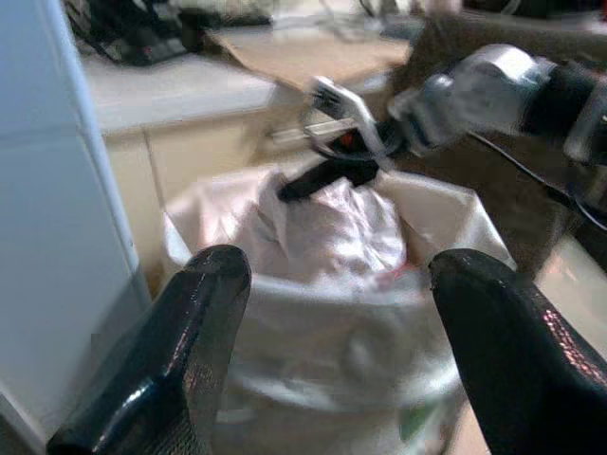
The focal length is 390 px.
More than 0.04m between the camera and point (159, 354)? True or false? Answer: True.
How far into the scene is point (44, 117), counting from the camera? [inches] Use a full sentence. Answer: Point (44, 117) sits 10in from the camera.
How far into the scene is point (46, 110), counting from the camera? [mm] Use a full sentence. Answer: Seen from the camera, point (46, 110) lies at a depth of 250mm.
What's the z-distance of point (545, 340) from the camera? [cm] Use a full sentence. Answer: Point (545, 340) lies at roughly 6cm from the camera.
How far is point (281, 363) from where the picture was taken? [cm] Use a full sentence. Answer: The z-distance from the camera to point (281, 363) is 36cm.
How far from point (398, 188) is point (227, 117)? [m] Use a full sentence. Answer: The vector from point (227, 117) to point (398, 188) has a length of 0.28m.
